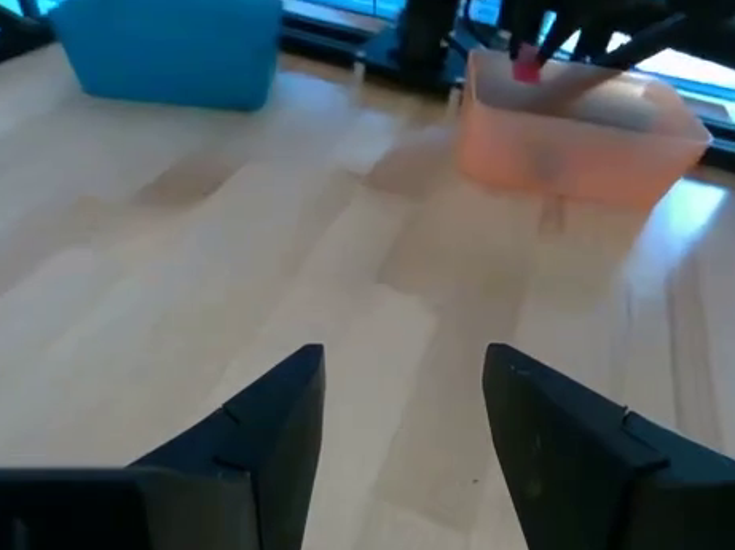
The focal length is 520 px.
[request] Give the sideways direction in the photo in which the teal bin at 168,56 must be moved to align with the gripper.
[reply] right
[request] gripper right or left of the orange bin at 579,136?
[reply] left
[request] Say the robot moves its gripper 600 mm forward in the direction it's pointing. Would the fingertips end up short of where they'd be level with the teal bin at 168,56? Yes or no?
[reply] No
